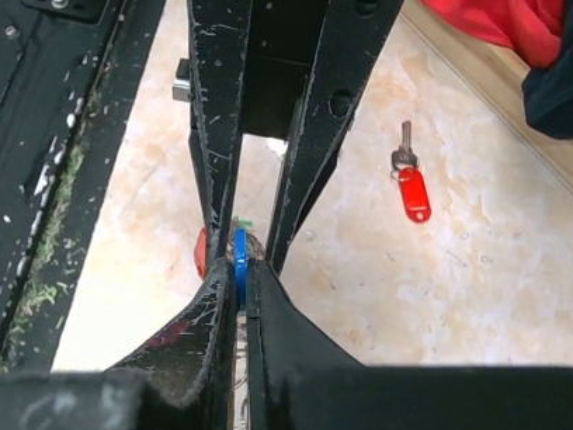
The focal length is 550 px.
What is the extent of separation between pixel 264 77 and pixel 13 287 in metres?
0.282

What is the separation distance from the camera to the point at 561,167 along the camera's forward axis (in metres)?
0.487

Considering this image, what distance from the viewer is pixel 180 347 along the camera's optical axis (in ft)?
0.291

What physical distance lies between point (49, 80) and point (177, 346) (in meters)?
0.425

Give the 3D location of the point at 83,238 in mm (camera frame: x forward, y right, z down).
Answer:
(419, -157, 18)

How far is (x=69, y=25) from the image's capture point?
0.471 m

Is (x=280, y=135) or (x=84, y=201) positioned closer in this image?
(x=280, y=135)

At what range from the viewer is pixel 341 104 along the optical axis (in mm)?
183

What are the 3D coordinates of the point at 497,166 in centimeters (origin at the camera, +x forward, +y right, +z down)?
(49.0, 18.5, -4.3)

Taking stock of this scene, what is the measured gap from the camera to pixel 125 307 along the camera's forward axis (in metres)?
0.395

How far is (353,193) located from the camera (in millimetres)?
459

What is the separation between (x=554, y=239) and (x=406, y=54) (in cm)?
21.1

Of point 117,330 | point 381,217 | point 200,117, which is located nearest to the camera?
point 200,117

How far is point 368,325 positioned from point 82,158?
0.264 meters

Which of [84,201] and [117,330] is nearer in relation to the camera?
[117,330]

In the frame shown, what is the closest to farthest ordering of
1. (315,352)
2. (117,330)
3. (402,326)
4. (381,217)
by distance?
(315,352) → (117,330) → (402,326) → (381,217)

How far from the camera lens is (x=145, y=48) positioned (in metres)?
0.488

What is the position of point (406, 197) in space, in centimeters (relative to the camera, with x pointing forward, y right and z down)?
(46.2, 9.9, -1.5)

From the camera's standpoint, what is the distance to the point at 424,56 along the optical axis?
20.58 inches

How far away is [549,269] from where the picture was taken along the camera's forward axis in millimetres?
463

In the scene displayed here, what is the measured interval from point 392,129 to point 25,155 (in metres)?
0.307

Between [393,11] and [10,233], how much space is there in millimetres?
343

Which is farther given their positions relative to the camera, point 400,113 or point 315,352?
point 400,113
